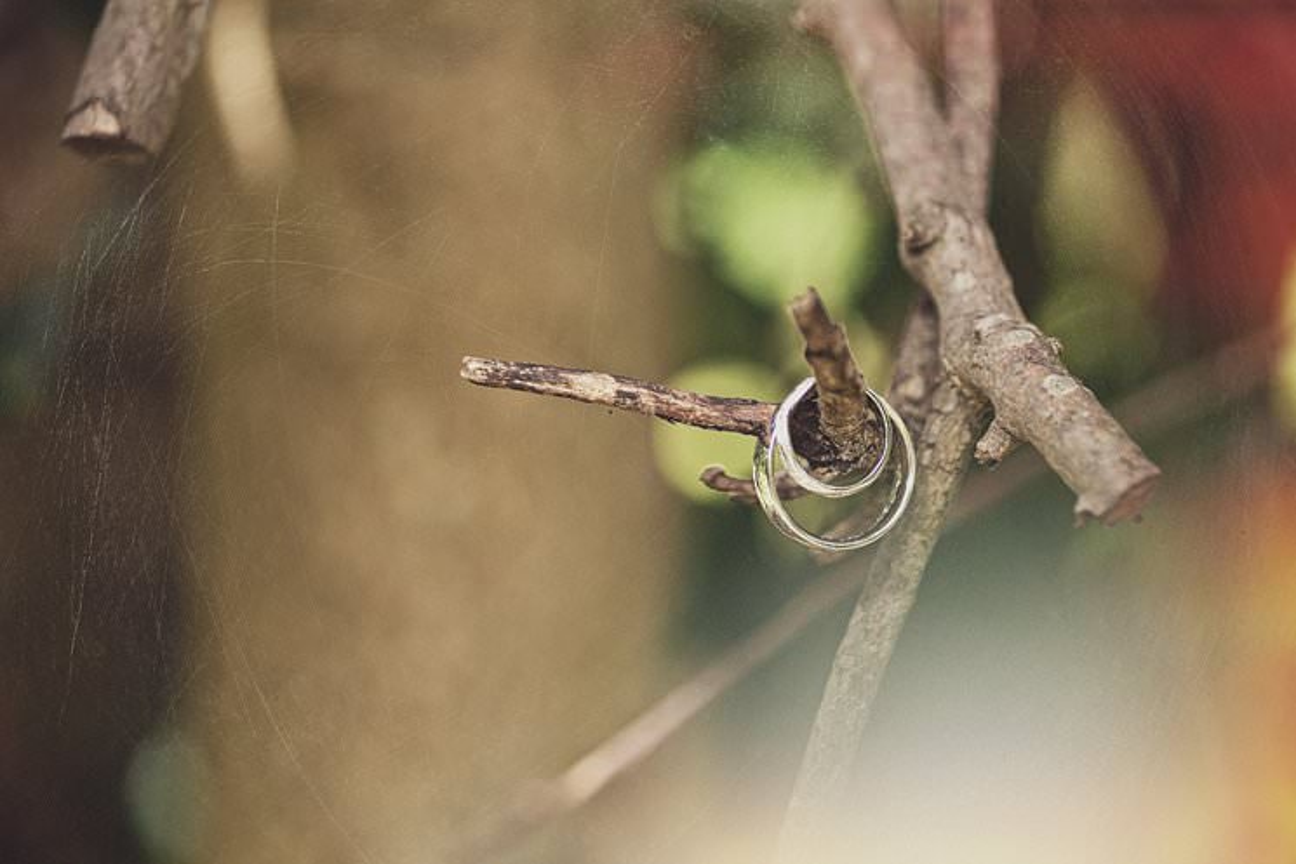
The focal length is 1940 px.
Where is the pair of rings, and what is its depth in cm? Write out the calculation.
Location: (825, 489)
Edges: (752, 470), (912, 482)
Size in pixels = √((912 - 752)² + (482 - 470)²) = 160 px
Real size ≈ 2.1 cm
Distance = focal length · real size / size in pixels = 1940 · 2.1 / 160 = 25.5 cm
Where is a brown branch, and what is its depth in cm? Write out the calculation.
Location: (724, 411)
Edges: (460, 372), (877, 421)
Size in pixels = √((877 - 460)² + (421 - 372)²) = 420 px
Real size ≈ 5.3 cm
Distance = focal length · real size / size in pixels = 1940 · 5.3 / 420 = 24.5 cm
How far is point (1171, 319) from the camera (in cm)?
28.8
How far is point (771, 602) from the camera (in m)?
0.305
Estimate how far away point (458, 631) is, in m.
0.303
